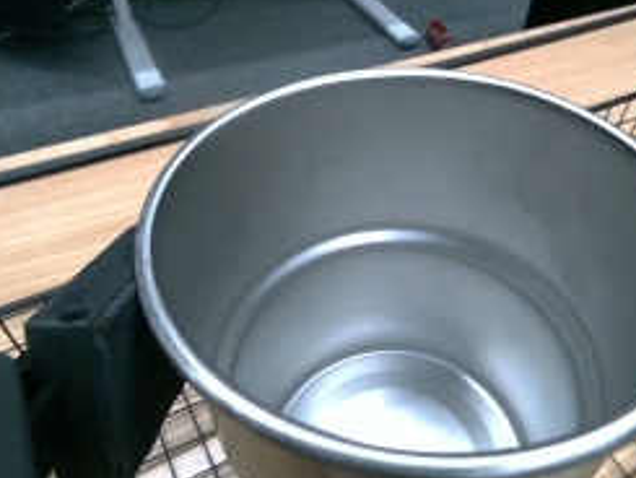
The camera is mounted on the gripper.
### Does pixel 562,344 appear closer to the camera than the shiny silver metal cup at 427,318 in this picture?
yes

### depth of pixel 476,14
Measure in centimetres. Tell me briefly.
From the lens, pixel 476,14 is about 177.3 centimetres away.

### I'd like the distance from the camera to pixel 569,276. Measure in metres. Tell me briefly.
The camera sees pixel 569,276 at a depth of 0.096 metres.

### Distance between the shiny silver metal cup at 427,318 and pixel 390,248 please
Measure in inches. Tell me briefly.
The straight-line distance between the shiny silver metal cup at 427,318 and pixel 390,248 is 0.7 inches.

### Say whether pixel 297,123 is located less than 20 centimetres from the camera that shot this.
yes

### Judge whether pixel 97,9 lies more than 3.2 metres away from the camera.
no

